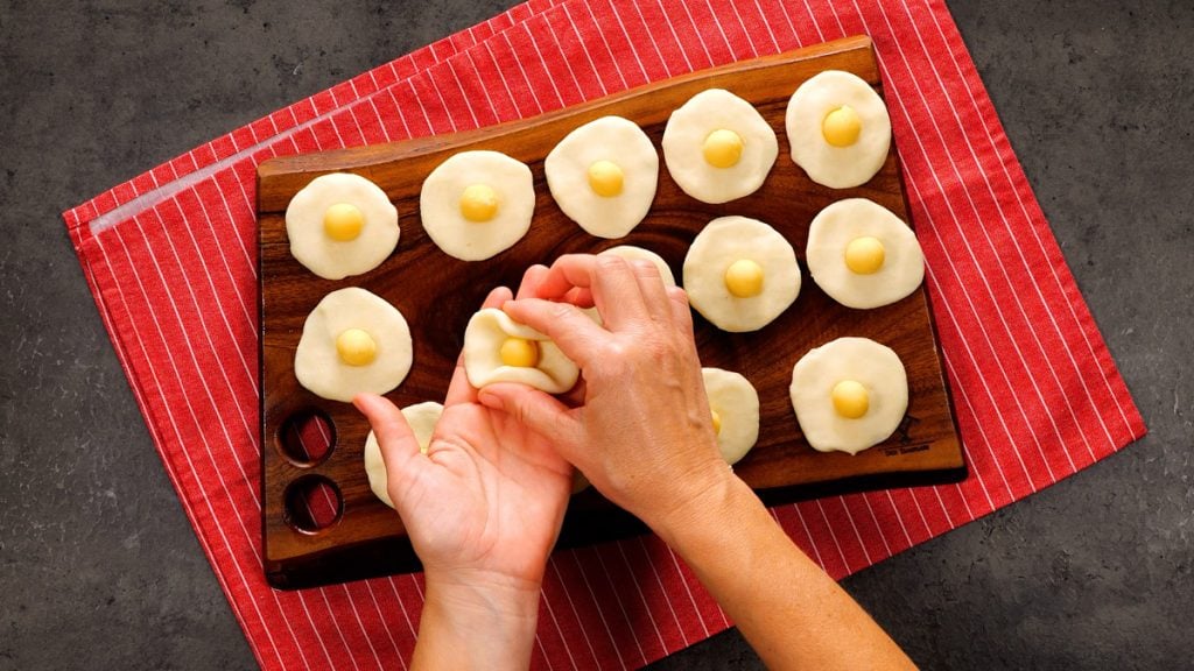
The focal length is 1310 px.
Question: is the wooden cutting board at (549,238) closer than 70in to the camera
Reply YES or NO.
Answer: YES

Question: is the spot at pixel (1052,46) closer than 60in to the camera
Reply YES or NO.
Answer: YES

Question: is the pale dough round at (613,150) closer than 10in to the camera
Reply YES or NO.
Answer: NO

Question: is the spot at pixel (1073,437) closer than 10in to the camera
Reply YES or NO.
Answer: NO

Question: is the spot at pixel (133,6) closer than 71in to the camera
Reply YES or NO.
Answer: YES

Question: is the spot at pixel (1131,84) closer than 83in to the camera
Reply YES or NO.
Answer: YES

